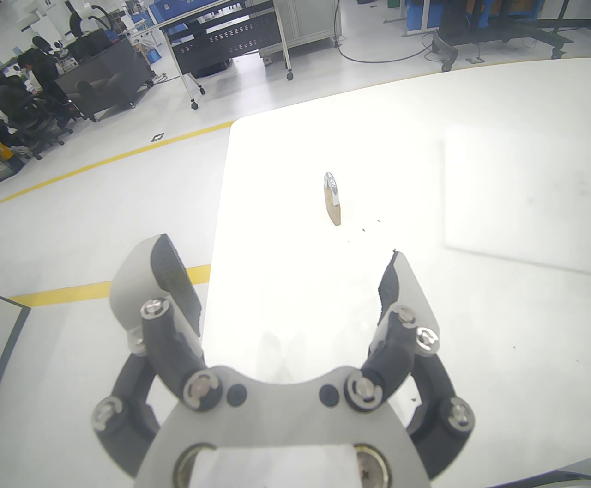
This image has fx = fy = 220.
distance from camera to the surface at (165, 189), in centimetres? A rough figure will do. Reply in plain English.
Roughly 167 cm.
distance from camera to the surface at (59, 282), in centimetres? A rough figure will do. Reply in plain English.
Roughly 137 cm.
distance from camera to the surface at (124, 151), in centimetres? A rough figure will do. Reply in plain English.
Roughly 225 cm.
distance from camera to the surface at (258, 64), in centimetres? A rough figure will do. Reply in plain English.
Roughly 283 cm.
distance from camera to the surface at (311, 217), in centimetres? A rough figure will do. Reply in plain English.
Roughly 32 cm.
distance from camera to the surface at (59, 194), in centimetres? A rough figure will do. Reply in plain English.
Roughly 208 cm.
What's the camera's distance to the surface at (477, 412), in centimetres? A rough figure will do. Reply in plain English.
The depth is 17 cm.
How far do you reckon the surface at (59, 194) is from the surface at (477, 412), in centimetres? A rough figure will do. Reply in plain English.
About 317 cm, straight-line.
